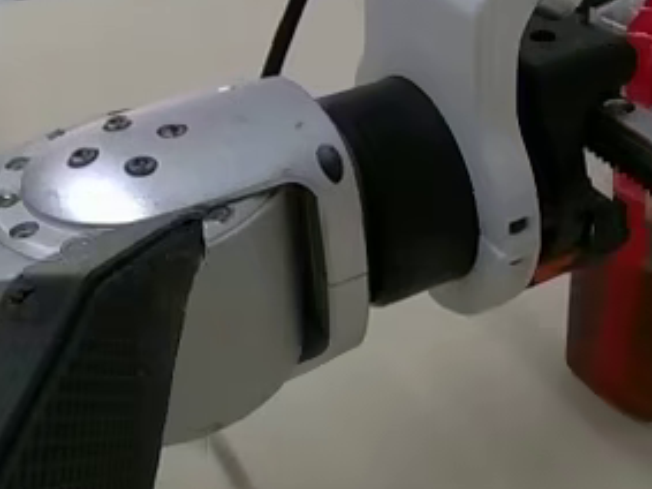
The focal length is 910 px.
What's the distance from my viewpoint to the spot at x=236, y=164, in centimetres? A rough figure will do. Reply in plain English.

Approximately 18 cm.

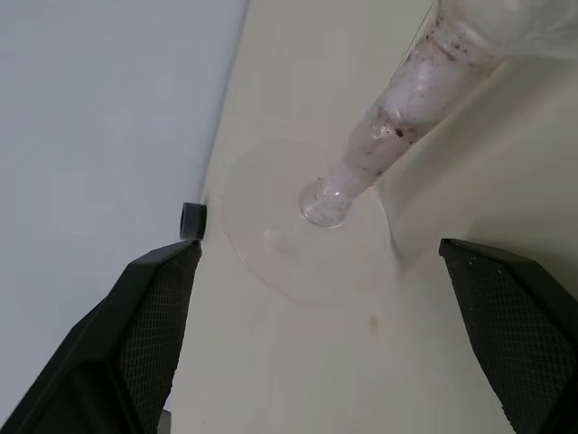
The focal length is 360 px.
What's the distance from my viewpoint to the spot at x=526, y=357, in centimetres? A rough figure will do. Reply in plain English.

Approximately 7 cm.

